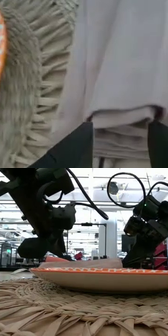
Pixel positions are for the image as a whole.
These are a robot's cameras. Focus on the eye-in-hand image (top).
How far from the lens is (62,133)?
16.0 centimetres

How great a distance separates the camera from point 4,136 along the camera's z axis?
178mm

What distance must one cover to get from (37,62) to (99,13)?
65mm

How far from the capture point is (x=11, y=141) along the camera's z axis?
17.4cm

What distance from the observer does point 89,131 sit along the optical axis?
9.1 centimetres

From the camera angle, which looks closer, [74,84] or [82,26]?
[74,84]

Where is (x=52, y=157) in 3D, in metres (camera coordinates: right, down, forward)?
(-0.009, 0.021, 0.070)

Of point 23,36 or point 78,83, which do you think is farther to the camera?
point 23,36

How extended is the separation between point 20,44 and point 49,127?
8.9 cm

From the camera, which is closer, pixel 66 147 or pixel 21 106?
pixel 66 147

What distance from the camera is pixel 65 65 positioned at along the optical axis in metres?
0.19

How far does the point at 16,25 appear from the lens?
23.7cm

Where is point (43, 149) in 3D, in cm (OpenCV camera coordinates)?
(-2.7, 4.3, 16.3)

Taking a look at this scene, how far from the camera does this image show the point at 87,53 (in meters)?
0.18

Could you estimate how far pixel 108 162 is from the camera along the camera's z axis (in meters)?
0.14

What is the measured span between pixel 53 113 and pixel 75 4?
0.10 metres

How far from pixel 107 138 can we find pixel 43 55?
0.318 feet
